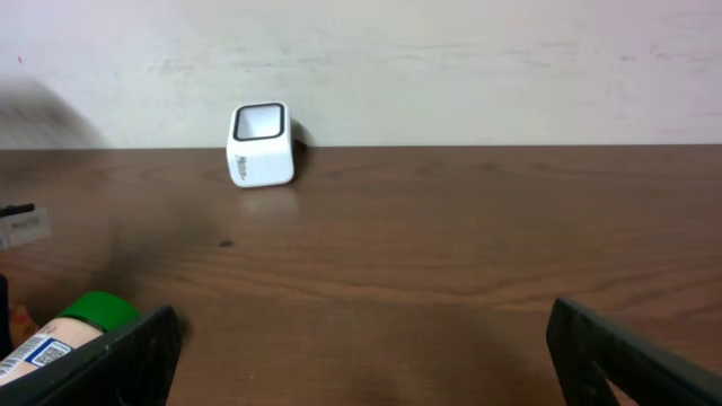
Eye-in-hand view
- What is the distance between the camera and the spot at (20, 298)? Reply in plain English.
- 355 mm, roughly.
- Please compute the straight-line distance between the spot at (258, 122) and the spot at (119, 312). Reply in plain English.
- Just about 338 mm.
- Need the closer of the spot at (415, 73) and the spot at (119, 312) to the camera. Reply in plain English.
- It looks like the spot at (119, 312) is nearer.
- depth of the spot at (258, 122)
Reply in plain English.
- Close to 528 mm.
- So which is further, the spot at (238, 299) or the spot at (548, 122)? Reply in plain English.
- The spot at (548, 122) is further away.
